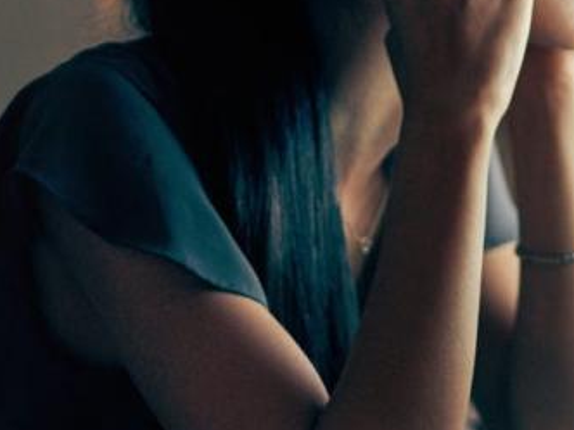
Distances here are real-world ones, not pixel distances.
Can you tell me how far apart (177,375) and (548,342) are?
0.34 metres

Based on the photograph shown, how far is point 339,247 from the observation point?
4.00ft

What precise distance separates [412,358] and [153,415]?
20cm

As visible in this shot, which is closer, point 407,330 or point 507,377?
point 407,330

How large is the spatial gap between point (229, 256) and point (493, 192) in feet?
1.27

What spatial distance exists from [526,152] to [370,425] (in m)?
0.38

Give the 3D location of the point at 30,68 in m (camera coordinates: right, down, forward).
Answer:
(-0.29, -0.17, 2.20)

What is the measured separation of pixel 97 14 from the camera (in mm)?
2128

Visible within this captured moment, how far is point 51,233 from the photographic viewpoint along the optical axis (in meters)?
1.11

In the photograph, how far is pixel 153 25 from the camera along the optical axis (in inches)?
48.7

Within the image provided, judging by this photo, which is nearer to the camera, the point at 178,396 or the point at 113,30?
the point at 178,396

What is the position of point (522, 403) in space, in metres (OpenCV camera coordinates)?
(0.15, 0.12, 1.24)

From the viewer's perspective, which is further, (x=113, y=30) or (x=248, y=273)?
(x=113, y=30)

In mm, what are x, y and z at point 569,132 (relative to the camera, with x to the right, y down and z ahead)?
(193, -56, 1295)

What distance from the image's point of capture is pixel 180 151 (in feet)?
3.61

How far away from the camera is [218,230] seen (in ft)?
3.45

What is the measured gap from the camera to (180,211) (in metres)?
1.05

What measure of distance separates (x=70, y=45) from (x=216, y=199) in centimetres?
110

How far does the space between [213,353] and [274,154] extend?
186 millimetres

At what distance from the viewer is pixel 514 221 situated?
1.38m

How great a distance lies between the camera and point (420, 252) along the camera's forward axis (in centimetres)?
101
